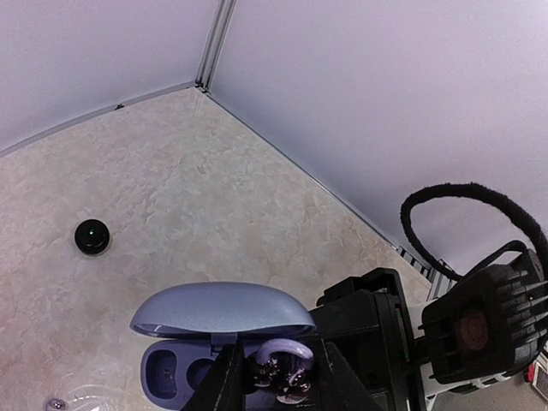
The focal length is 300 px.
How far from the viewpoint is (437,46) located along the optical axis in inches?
16.37

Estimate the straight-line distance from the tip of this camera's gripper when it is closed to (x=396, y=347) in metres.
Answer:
0.062

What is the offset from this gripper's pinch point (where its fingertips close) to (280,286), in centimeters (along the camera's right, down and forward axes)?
(0.6, 6.6, 33.4)

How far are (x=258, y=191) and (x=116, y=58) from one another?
39.0cm

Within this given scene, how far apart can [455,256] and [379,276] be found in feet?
1.768

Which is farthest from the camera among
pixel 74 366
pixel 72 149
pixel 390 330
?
pixel 72 149

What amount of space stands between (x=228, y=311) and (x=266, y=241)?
38.4cm

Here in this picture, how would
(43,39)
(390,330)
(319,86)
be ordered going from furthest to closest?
(319,86) > (43,39) > (390,330)

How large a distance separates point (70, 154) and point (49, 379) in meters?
0.360

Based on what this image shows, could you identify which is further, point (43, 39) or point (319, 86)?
point (319, 86)

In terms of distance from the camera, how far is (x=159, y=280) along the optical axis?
0.366 m

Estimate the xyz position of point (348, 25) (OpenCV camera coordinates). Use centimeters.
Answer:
(13.7, -34.0, 48.9)

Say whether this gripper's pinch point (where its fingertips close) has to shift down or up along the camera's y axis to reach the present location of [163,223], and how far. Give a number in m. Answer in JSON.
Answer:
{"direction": "up", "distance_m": 0.024}

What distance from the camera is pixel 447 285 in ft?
1.834

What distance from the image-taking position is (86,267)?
335mm

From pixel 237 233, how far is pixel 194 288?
1.217 feet

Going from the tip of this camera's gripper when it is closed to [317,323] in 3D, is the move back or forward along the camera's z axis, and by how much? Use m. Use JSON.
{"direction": "forward", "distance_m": 0.034}

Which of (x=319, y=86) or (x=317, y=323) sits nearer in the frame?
(x=317, y=323)

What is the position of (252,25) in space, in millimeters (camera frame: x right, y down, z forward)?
(-52, -410, 604)

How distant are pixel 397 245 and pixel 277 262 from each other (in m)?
0.316

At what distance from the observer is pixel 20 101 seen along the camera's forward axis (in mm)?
372

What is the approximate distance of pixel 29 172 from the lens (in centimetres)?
37.8

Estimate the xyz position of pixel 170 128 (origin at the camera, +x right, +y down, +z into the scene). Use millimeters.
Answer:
(-207, -154, 564)

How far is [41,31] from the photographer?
12.71 inches

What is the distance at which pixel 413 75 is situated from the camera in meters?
0.466

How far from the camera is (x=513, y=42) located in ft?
1.085

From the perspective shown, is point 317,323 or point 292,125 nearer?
point 317,323
